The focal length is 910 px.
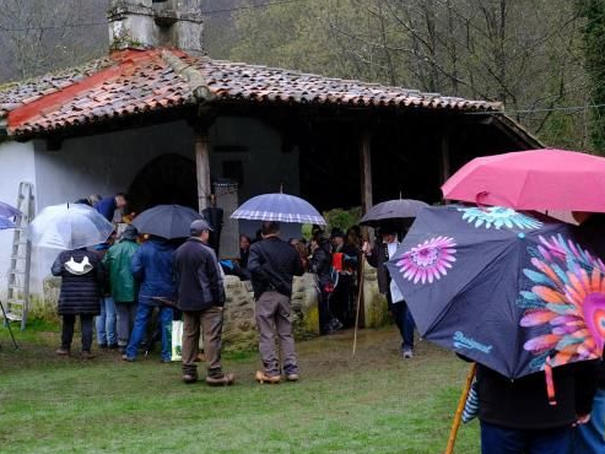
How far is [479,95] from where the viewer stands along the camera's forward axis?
2626 cm

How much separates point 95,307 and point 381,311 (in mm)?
4794

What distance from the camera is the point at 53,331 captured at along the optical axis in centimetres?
1346

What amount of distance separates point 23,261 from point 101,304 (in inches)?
130

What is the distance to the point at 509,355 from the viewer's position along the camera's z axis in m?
3.38

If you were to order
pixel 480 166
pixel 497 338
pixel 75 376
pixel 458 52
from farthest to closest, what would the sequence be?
pixel 458 52
pixel 75 376
pixel 480 166
pixel 497 338

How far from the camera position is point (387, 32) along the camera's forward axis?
29.5 m

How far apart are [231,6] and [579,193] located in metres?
36.1

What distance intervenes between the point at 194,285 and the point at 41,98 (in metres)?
6.09

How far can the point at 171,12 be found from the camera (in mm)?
16467

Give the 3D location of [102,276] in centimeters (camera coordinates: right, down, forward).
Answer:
(-248, 62, 1130)

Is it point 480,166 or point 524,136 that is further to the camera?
point 524,136

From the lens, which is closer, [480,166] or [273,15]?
[480,166]

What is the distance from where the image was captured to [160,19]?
16360 mm

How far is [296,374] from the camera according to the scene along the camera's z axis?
9.36m

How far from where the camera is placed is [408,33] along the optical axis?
27886 millimetres

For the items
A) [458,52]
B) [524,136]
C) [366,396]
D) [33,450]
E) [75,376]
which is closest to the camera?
[33,450]

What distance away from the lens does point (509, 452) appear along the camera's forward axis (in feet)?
11.9

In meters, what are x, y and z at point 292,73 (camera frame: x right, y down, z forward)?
(-0.17, -2.74, 16.15)

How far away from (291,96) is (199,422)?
572cm

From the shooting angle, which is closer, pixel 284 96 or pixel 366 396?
pixel 366 396

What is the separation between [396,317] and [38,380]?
4.23 metres

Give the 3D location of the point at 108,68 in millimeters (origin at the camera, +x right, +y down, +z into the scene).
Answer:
(-3322, -2725, 15600)
